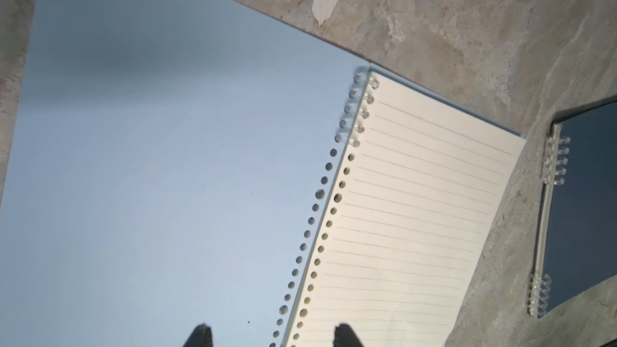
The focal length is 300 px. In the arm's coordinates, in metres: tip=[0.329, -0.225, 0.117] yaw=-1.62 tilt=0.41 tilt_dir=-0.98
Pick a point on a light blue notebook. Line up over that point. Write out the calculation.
Light blue notebook: at (149, 169)
Spot straight below the gripper: (218, 210)
Gap right in the picture ≈ -0.038 m
Gap up in the picture ≈ 0.028 m
Picture right, in the arm's axes = (cos(yaw), sin(yaw)) = (cos(-1.62), sin(-1.62)) = (-0.049, -0.999)
Picture up, in the arm's axes = (-sin(yaw), cos(yaw)) = (0.999, -0.049)
Move = gap right · picture right + gap up · picture up = -0.038 · (-0.049, -0.999) + 0.028 · (0.999, -0.049) = (0.030, 0.037) m
Target = tip + move = (0.329, -0.225) + (0.030, 0.037) = (0.359, -0.188) m
Length of the move = √(0.030² + 0.037²) = 0.048 m
Lined up before the move (within 0.02 m)? 0.048 ≥ 0.02, so no
